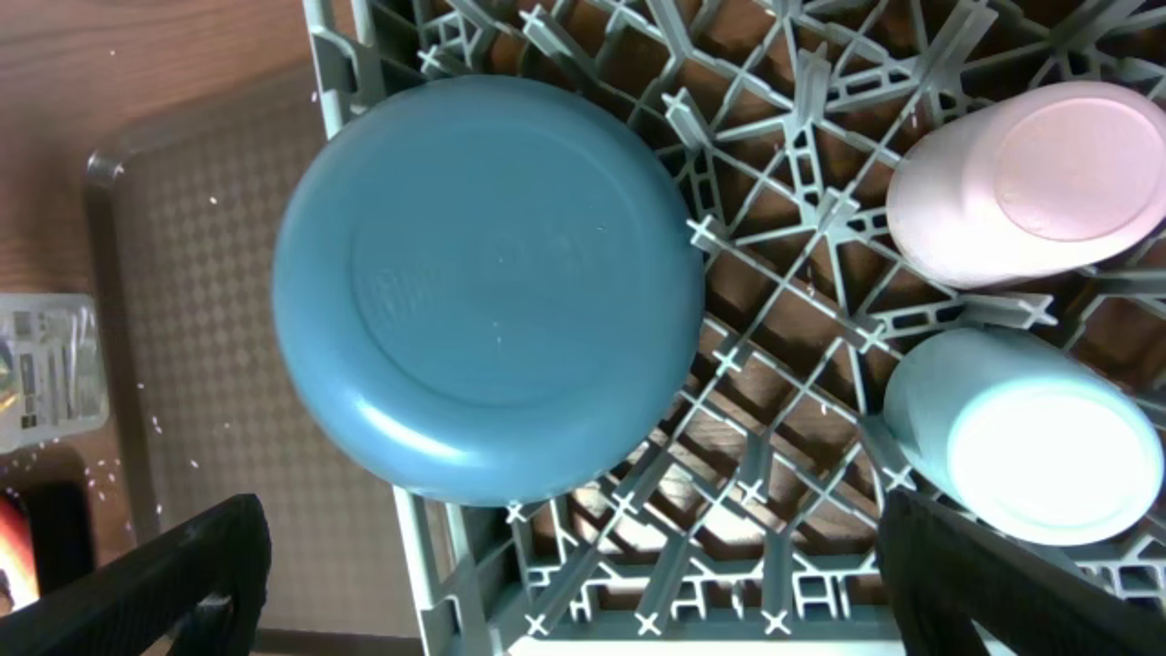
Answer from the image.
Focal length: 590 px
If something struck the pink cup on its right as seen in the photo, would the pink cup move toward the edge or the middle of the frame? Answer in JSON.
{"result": "the middle"}
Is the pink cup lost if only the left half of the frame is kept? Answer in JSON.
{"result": "yes"}
